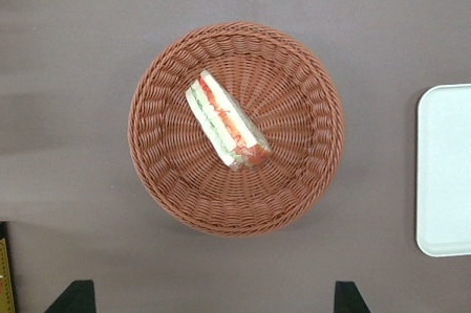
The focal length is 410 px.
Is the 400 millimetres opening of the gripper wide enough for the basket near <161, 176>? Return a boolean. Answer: True
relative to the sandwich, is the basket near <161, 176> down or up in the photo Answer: down
